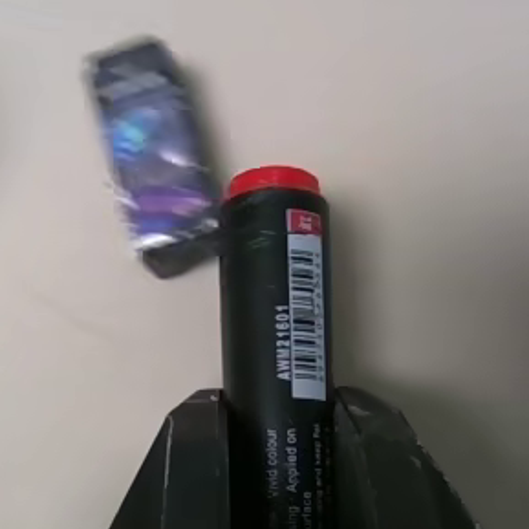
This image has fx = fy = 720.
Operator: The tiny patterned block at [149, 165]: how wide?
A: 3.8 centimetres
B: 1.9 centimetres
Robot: B
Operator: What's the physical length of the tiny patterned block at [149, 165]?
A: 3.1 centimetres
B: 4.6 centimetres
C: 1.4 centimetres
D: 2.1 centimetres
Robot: B
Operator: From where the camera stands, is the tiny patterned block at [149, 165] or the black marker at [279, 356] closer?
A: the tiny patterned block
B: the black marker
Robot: B
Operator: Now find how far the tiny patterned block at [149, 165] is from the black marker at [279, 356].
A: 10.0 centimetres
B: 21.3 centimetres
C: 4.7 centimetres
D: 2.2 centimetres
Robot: C
